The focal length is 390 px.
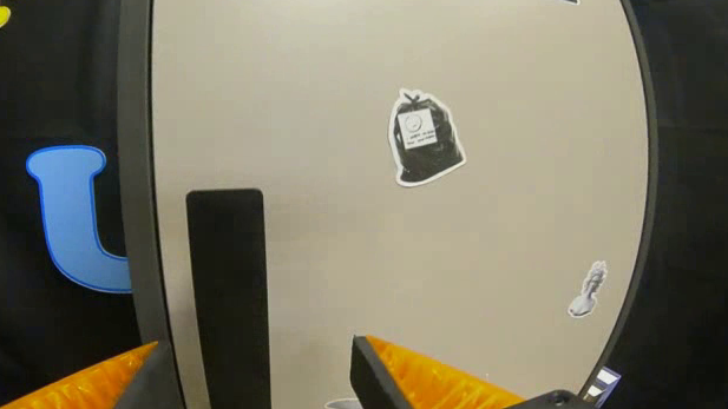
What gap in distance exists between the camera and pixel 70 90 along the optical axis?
0.50 m

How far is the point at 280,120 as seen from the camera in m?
0.17

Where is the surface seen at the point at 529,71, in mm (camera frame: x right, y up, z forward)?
(105, 87, 206)

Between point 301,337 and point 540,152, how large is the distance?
0.594 ft

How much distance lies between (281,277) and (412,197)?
0.08m

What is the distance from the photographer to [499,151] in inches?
8.12

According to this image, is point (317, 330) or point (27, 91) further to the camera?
point (27, 91)

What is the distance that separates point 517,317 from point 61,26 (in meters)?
0.82

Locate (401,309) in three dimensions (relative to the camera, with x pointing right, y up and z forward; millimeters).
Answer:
(23, -65, 205)

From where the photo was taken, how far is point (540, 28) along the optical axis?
0.21 metres

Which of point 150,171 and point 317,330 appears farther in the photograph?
point 317,330

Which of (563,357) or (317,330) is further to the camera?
(563,357)

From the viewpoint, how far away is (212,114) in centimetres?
16.3

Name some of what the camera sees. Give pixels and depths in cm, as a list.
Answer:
- closed shoe cabinet door [394,166]: 19.0 cm

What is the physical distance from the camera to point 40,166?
0.48m

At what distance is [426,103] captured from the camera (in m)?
0.19

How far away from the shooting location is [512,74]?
20.3 centimetres

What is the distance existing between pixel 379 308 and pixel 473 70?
0.15m
